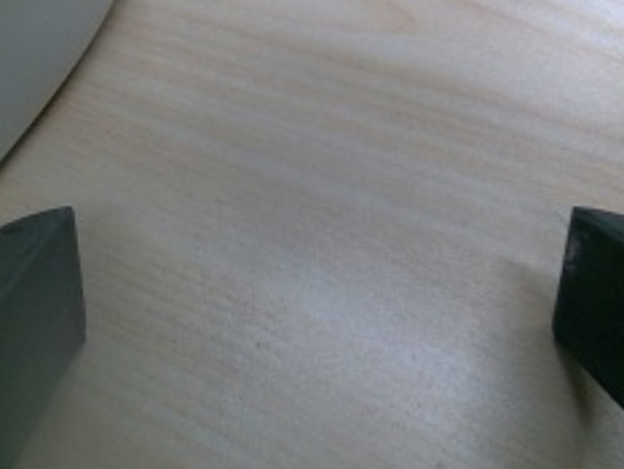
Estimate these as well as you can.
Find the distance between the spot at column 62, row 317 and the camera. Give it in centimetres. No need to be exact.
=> about 8 centimetres
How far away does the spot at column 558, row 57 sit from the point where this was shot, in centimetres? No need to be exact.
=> about 14 centimetres
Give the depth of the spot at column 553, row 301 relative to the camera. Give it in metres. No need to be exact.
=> about 0.11 metres
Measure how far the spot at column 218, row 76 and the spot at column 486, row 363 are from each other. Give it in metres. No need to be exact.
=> about 0.08 metres
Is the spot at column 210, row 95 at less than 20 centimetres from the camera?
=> yes
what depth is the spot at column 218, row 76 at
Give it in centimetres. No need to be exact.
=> about 13 centimetres
